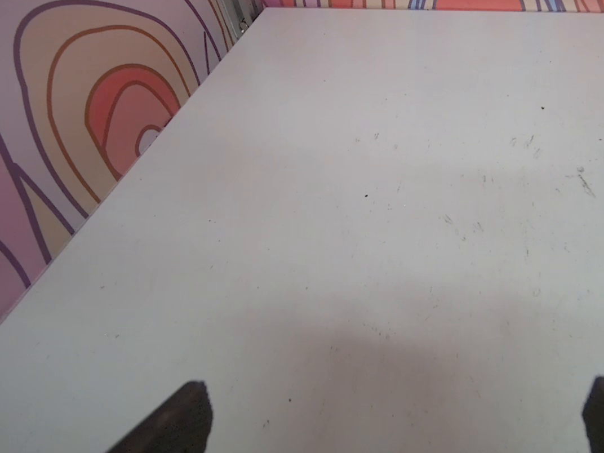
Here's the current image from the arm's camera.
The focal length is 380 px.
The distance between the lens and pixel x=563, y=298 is 17 cm.
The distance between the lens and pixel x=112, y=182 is 38 cm.
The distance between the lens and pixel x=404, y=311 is 19 cm.
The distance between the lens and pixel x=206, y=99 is 34 cm.
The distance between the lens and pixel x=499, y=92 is 26 cm.
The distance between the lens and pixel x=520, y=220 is 20 cm.
